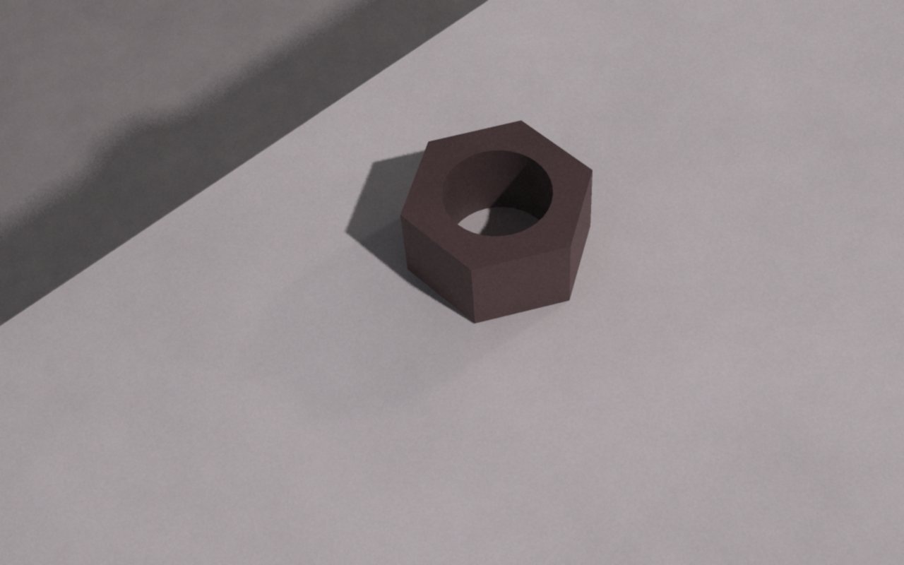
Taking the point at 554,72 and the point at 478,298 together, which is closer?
the point at 478,298

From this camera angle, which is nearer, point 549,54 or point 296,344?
point 296,344

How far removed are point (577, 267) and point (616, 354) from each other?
0.024 meters

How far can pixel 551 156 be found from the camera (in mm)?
322

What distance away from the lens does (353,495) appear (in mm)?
297

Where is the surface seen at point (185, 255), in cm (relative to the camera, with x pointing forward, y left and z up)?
(33.7, 6.3, 0.6)

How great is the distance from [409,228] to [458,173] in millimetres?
20

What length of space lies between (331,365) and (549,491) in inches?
2.25

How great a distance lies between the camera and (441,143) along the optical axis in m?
0.326

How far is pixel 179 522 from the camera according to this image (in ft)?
0.970

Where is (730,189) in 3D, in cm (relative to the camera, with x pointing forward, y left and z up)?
(34.0, -6.7, 2.2)

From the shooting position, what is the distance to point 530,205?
0.336 meters

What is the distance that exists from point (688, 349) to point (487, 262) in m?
0.049

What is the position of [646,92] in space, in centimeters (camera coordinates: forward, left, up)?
(36.0, -4.9, 4.8)

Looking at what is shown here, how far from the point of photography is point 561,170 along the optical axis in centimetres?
32.0

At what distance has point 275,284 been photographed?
1.085 feet

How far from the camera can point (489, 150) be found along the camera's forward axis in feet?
1.064

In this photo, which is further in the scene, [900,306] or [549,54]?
[549,54]

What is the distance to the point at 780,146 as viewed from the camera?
34.7 centimetres

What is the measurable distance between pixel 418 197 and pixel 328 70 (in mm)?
1188

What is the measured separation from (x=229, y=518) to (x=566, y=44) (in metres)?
0.155
